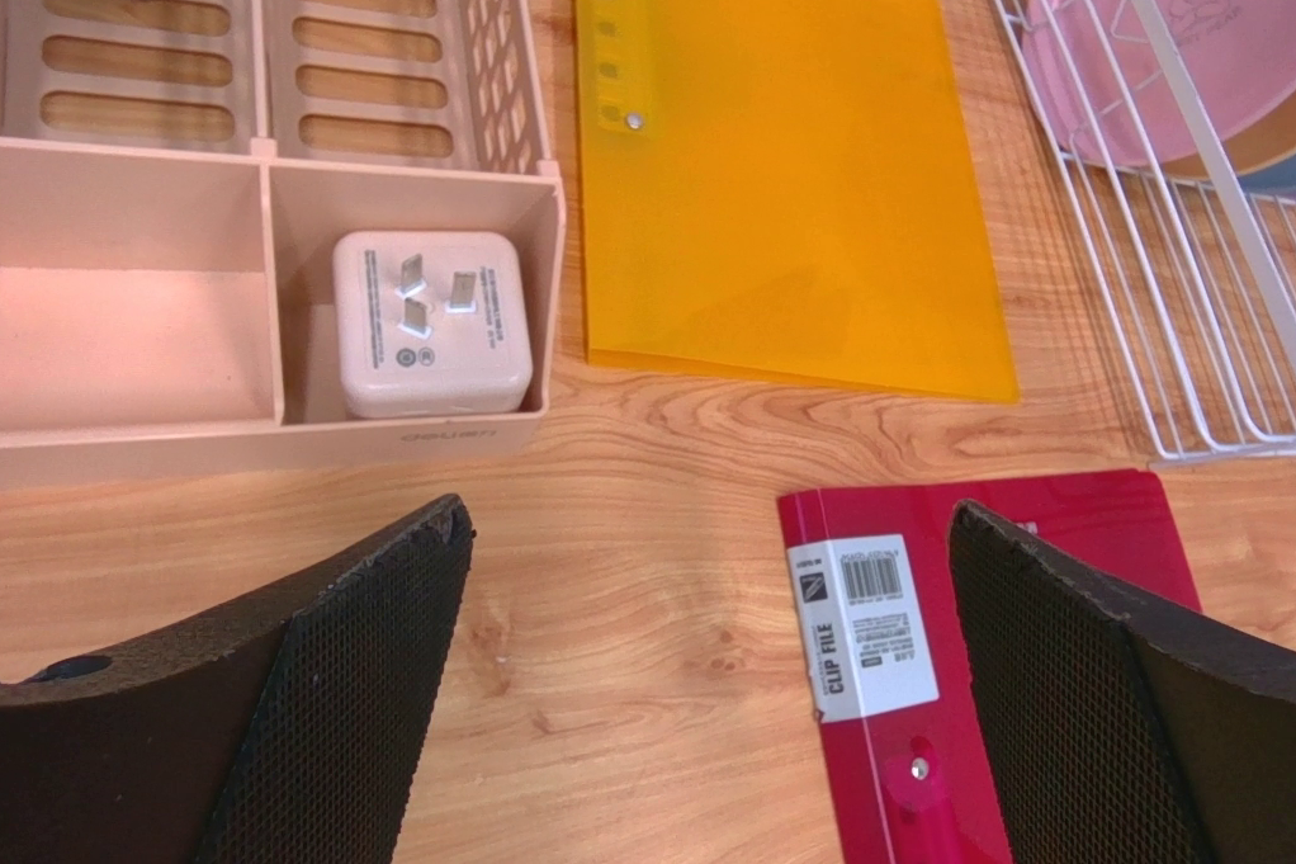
To hold on to the red folder for as long as possible while panning, which way should the camera go, right or left? right
To swap the white adapter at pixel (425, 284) and the red folder, which way should someone at the camera slide the red folder, right or left? left
